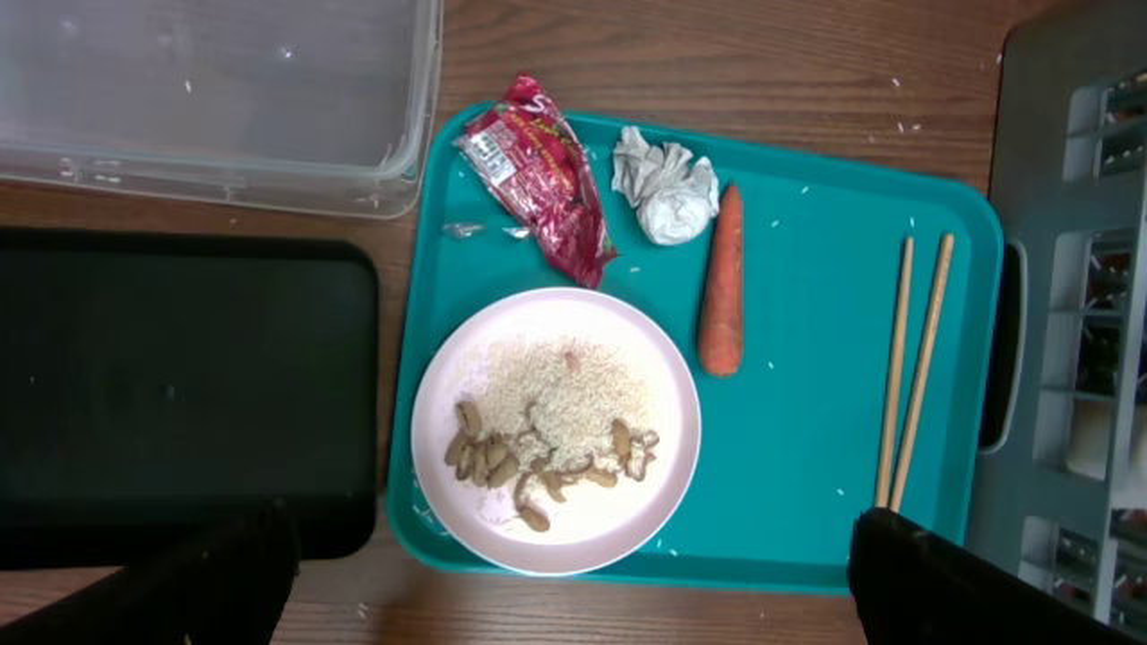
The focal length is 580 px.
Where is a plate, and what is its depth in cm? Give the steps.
Location: (606, 518)
Opposite edges: (411, 431), (699, 431)
Span in the image = 699 − 411 = 288 px
True span ≈ 18.8 cm
Depth = focal length × true span / span in the image = 580 × 18.8 / 288 = 37.9 cm
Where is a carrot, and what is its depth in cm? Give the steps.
Location: (723, 307)
Opposite edges: (721, 203), (721, 377)
Span in the image = 377 − 203 = 174 px
True span ≈ 11.7 cm
Depth = focal length × true span / span in the image = 580 × 11.7 / 174 = 39.0 cm
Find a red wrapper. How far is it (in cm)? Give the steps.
Location: (520, 144)
Opposite edges: (491, 109), (611, 258)
Span in the image = √((611 − 491)² + (258 − 109)²) = 191 px
True span ≈ 12.0 cm
Depth = focal length × true span / span in the image = 580 × 12.0 / 191 = 36.4 cm
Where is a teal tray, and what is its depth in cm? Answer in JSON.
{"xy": [758, 529], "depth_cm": 41.5}
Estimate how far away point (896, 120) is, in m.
0.42
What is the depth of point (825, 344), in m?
0.42
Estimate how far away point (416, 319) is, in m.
0.37
